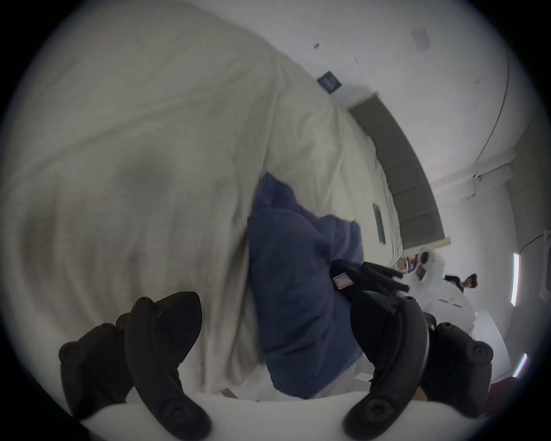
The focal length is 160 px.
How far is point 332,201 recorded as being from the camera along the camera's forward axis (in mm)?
286

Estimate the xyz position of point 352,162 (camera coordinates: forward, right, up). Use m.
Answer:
(0.469, 0.247, 0.191)

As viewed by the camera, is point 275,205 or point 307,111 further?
point 307,111

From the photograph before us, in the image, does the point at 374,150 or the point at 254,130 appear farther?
the point at 374,150

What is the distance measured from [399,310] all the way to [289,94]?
0.410 m

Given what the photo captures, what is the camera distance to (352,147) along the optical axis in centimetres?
55.3

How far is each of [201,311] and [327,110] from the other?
664 millimetres

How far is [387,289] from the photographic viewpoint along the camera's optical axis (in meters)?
0.142

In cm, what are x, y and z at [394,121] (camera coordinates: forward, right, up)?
(77.8, 80.2, 67.4)

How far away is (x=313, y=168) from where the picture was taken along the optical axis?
26.6cm

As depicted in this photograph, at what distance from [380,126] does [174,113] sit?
4.039 feet

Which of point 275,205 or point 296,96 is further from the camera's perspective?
point 296,96

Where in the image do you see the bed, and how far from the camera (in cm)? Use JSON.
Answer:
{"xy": [133, 179], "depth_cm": 8.4}

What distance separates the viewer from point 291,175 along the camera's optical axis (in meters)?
0.213

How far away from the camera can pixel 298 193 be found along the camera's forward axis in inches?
8.41

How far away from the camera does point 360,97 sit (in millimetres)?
949

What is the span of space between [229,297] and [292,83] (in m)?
0.505

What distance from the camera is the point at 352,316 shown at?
8.6 centimetres
